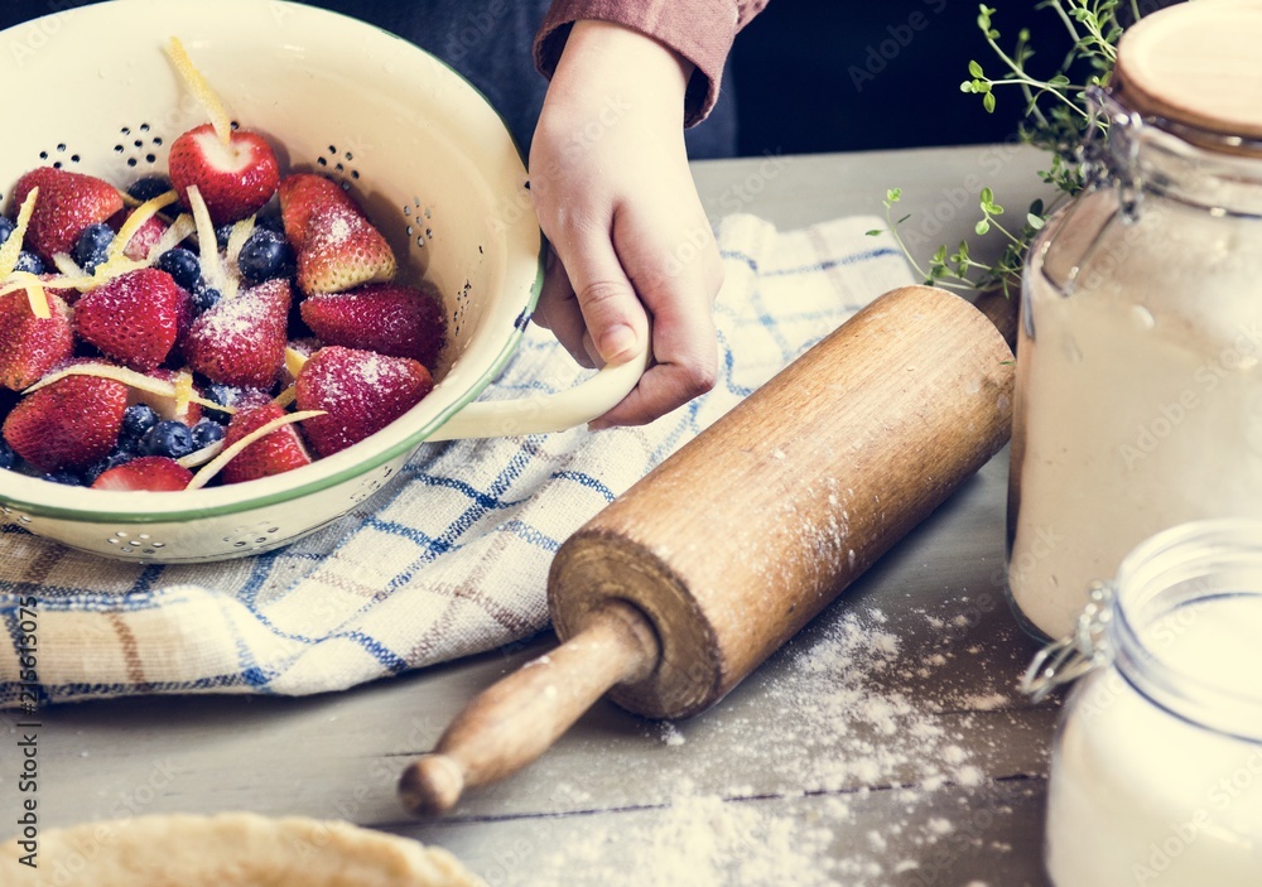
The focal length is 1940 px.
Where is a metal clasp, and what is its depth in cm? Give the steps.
Location: (1113, 150)
Endpoints: (1099, 87), (1128, 221)
Apparent span = sqrt((1128 - 1099)^2 + (221 - 87)^2) = 137 px
True span: about 4.0 cm
Distance from the camera = focal length * true span / apparent span = 1940 * 4.0 / 137 = 56.6 cm
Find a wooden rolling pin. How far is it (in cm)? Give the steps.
Location: (747, 534)
Endpoints: (409, 806), (990, 327)
Apparent span = sqrt((990 - 409)^2 + (806 - 327)^2) = 753 px
True span: about 24.9 cm
Distance from the camera = focal length * true span / apparent span = 1940 * 24.9 / 753 = 64.2 cm
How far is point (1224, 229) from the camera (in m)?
0.562
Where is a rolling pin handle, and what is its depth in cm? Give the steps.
Location: (530, 709)
Endpoints: (404, 805), (646, 621)
Apparent span = sqrt((646 - 404)^2 + (805 - 621)^2) = 304 px
True span: about 9.1 cm
Distance from the camera = focal length * true span / apparent span = 1940 * 9.1 / 304 = 58.1 cm
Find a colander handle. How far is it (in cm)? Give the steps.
Location: (547, 406)
Endpoints: (428, 439), (648, 366)
Apparent span = sqrt((648 - 428)^2 + (439 - 366)^2) = 232 px
True span: about 7.8 cm
Distance from the camera = focal length * true span / apparent span = 1940 * 7.8 / 232 = 65.2 cm
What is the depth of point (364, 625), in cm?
66.5
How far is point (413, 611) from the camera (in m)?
0.670
